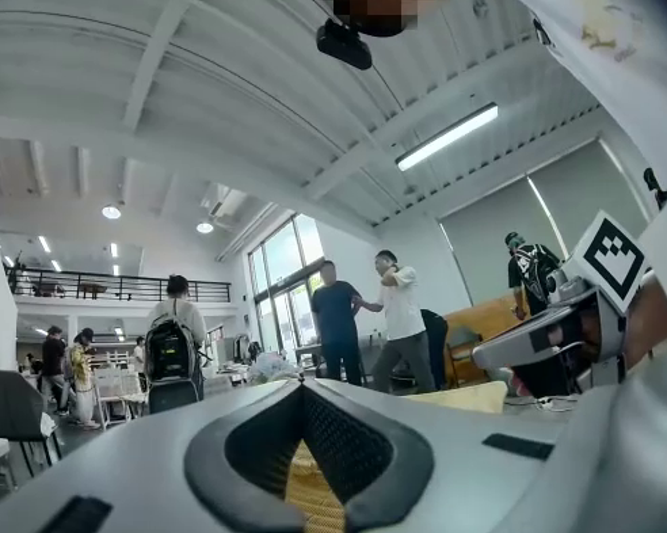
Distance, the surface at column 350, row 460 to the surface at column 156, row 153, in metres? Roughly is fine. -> about 1.91 m
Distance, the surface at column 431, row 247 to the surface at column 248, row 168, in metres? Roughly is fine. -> about 3.01 m
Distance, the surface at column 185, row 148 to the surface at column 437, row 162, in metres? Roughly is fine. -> about 3.00 m
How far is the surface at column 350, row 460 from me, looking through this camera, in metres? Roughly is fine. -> about 0.06 m
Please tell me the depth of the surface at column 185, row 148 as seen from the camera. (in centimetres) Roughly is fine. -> about 126 cm
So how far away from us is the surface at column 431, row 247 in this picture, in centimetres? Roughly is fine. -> about 341 cm
